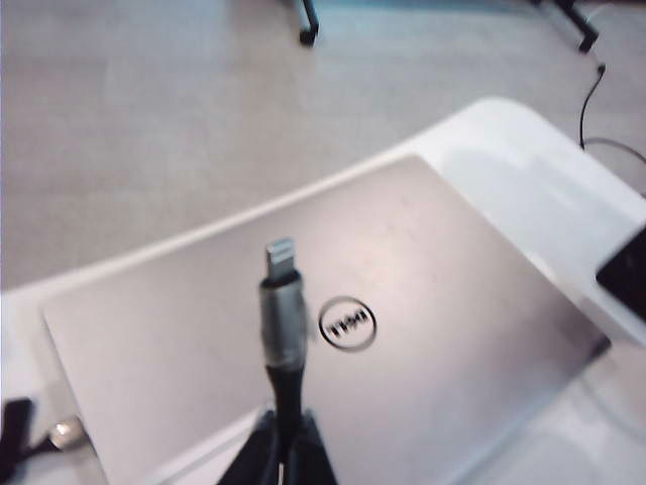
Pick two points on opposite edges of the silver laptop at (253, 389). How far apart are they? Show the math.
Physical size ≈ 32.2 cm
Edges: (97, 452), (540, 274)
Apparent size = √((540 - 97)² + (452 - 274)²) = 477 px
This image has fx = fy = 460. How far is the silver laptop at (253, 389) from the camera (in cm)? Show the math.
Distance from the camera = focal length × physical size / apparent size = 460 × 32.2 / 477 = 31.1 cm
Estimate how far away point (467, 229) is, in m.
0.38
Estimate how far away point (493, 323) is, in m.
0.33
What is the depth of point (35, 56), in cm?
150.3
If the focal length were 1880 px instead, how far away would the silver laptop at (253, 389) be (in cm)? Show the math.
Distance from the camera = focal length × physical size / apparent size = 1880 × 32.2 / 477 = 126.9 cm
